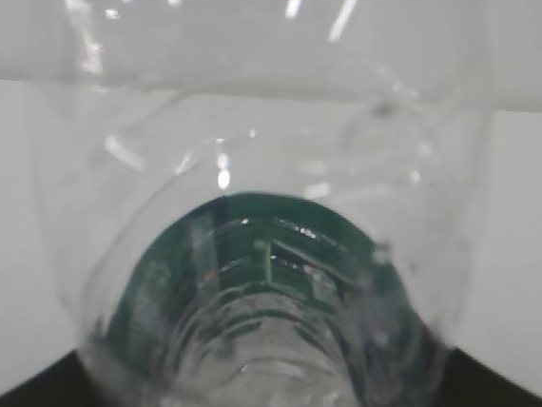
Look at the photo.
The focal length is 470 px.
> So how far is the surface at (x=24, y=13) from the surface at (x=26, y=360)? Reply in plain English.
Straight-line distance, the surface at (x=24, y=13) to the surface at (x=26, y=360): 0.284 m.
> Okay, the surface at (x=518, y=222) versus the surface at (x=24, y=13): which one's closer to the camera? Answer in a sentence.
Of the surface at (x=24, y=13) and the surface at (x=518, y=222), the one nearer the lens is the surface at (x=518, y=222).
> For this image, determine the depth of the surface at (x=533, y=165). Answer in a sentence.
The distance from the camera to the surface at (x=533, y=165) comes out to 0.288 m.
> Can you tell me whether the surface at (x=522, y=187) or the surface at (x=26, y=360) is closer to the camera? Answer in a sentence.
Out of the surface at (x=522, y=187) and the surface at (x=26, y=360), closest to the camera is the surface at (x=26, y=360).
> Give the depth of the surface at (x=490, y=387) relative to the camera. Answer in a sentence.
The surface at (x=490, y=387) appears at a camera distance of 0.071 m.
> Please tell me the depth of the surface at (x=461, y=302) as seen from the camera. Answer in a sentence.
The distance from the camera to the surface at (x=461, y=302) is 0.204 m.
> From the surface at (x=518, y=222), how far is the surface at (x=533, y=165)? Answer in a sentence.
The distance of the surface at (x=518, y=222) from the surface at (x=533, y=165) is about 0.063 m.
